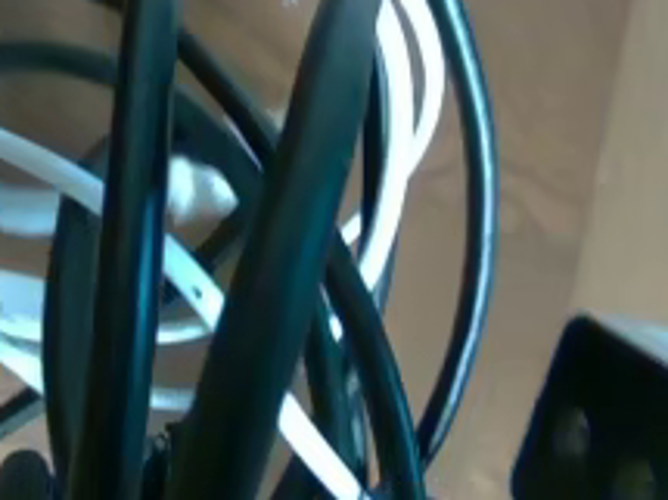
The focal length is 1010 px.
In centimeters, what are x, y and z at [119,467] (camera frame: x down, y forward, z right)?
(1.7, 7.9, -1.7)

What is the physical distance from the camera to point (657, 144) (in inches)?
35.83

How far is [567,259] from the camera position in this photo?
2.944 feet

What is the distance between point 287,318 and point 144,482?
26 millimetres

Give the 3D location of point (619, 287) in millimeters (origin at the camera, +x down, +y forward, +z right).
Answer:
(27, 905, 225)

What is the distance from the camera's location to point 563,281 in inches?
35.40

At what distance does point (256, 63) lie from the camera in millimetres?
421

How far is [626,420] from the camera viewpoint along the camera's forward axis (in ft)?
0.620

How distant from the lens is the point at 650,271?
89.9 centimetres

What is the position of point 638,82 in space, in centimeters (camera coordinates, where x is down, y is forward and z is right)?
(-14.6, 92.3, 25.1)

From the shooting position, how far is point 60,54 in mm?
294

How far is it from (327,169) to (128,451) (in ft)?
0.089

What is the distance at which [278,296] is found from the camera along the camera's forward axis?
0.073 m

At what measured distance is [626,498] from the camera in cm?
18.5
